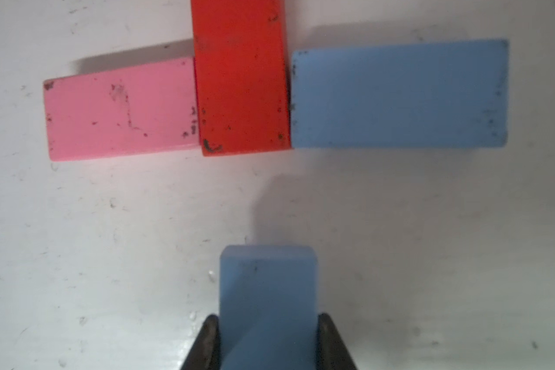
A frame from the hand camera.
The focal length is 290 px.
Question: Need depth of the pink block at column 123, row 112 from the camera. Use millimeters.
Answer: The depth is 102 millimeters.

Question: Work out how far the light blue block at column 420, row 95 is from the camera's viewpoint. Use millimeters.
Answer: Approximately 85 millimeters.

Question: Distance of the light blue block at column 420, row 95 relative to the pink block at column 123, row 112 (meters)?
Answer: Looks like 0.095 meters.

